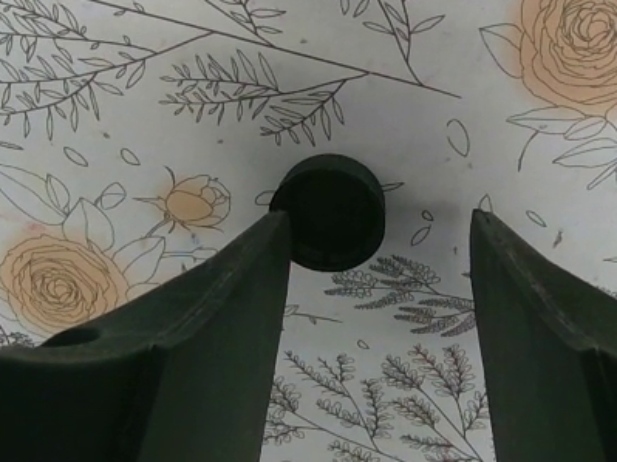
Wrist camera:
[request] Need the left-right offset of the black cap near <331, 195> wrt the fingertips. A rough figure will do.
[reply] Left: 13mm.
